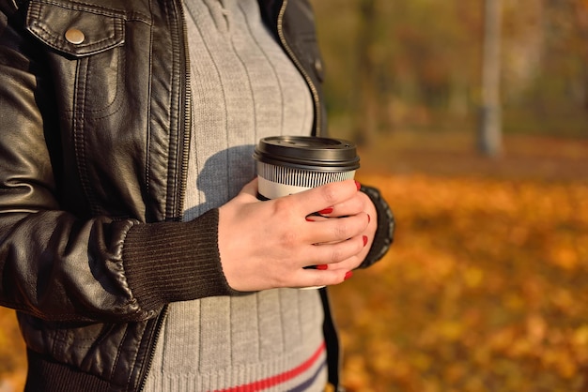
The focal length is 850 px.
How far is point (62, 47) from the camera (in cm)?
73.7
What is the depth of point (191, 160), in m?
0.808
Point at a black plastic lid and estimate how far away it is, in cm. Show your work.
Pixel: (308, 153)
Endpoints: (255, 148), (359, 158)
Apparent span = sqrt((359 - 255)^2 + (158 - 148)^2) = 104 px
True span: about 9.1 cm
Depth = focal length * true span / apparent span = 850 * 9.1 / 104 = 74.4 cm
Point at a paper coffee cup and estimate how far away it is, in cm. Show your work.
Pixel: (302, 164)
Endpoints: (257, 172), (357, 157)
Apparent span = sqrt((357 - 257)^2 + (172 - 157)^2) = 101 px
True span: about 8.8 cm
Depth = focal length * true span / apparent span = 850 * 8.8 / 101 = 74.1 cm
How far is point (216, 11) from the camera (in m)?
0.875
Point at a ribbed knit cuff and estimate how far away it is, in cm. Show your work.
Pixel: (175, 262)
Endpoints: (125, 271), (218, 253)
Apparent span = sqrt((218 - 125)^2 + (271 - 253)^2) = 95 px
True span: about 8.0 cm
Depth = focal length * true span / apparent span = 850 * 8.0 / 95 = 71.6 cm
